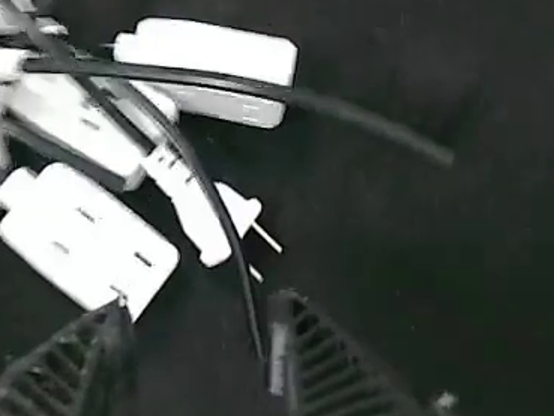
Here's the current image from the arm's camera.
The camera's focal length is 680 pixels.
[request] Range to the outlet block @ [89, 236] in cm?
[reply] About 19.7 centimeters.
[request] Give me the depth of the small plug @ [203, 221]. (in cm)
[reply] About 21.0 centimeters.
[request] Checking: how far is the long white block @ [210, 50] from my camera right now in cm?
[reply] About 20.7 centimeters.
